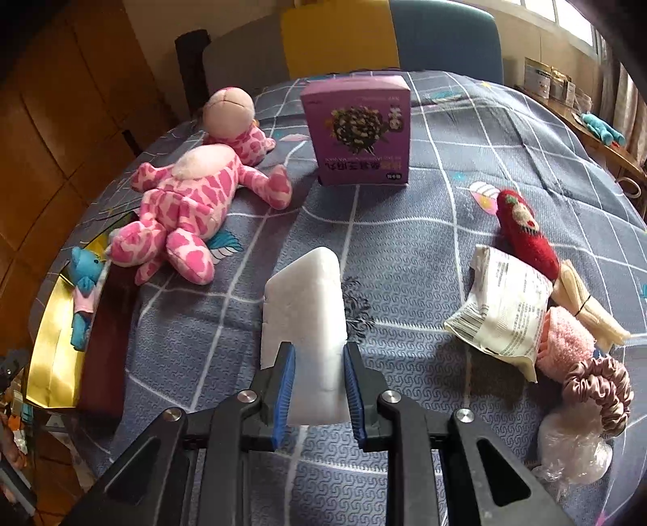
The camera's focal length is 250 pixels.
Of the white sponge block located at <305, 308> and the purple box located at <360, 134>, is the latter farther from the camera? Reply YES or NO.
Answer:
YES.
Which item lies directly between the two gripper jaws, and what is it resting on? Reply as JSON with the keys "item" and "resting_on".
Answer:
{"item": "white block", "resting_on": "blue patterned cloth"}
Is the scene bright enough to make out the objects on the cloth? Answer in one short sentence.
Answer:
Yes, the scene is lit well enough to see the objects clearly.
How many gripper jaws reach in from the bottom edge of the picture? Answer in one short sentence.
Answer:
There are two gripper jaws.
